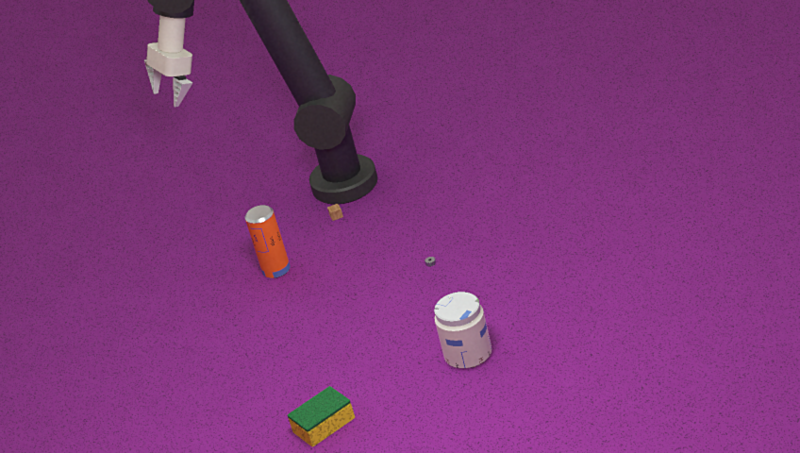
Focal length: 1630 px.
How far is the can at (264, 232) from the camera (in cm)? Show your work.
True size ≈ 13.9 cm
Edges: (256, 206), (278, 276)
Size in pixels = sqrt((278 - 256)^2 + (276 - 206)^2) = 73 px
Depth = focal length * true size / size in pixels = 1630 * 13.9 / 73 = 310.4 cm
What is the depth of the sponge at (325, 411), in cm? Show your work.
True size ≈ 9.9 cm
Edges: (295, 433), (346, 398)
Size in pixels = sqrt((346 - 295)^2 + (433 - 398)^2) = 62 px
Depth = focal length * true size / size in pixels = 1630 * 9.9 / 62 = 260.3 cm
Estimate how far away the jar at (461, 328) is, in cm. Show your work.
True size ≈ 12.2 cm
Edges: (453, 294), (471, 366)
Size in pixels = sqrt((471 - 453)^2 + (366 - 294)^2) = 74 px
Depth = focal length * true size / size in pixels = 1630 * 12.2 / 74 = 268.7 cm
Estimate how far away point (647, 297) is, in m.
2.733
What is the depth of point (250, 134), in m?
3.456
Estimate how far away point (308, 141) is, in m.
3.096
